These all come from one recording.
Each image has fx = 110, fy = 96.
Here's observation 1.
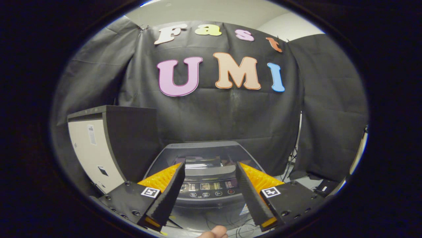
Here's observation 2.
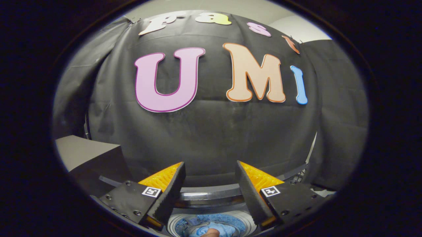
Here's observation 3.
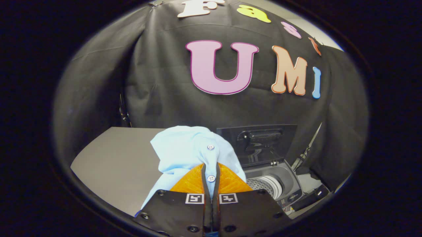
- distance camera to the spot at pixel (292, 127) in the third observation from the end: 24.0 inches
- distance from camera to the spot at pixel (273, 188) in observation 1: 2.6 inches
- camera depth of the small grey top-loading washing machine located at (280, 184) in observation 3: 14.1 inches
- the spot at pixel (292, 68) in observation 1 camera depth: 22.5 inches
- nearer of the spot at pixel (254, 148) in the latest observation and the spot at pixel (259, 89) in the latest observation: the spot at pixel (254, 148) in the latest observation
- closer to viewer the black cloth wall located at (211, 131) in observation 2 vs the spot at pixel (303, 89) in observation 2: the black cloth wall located at (211, 131) in observation 2
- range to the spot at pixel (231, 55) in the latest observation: 15.2 inches
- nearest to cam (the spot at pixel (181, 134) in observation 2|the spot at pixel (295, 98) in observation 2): the spot at pixel (181, 134) in observation 2
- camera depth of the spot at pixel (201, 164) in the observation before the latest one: 12.6 inches
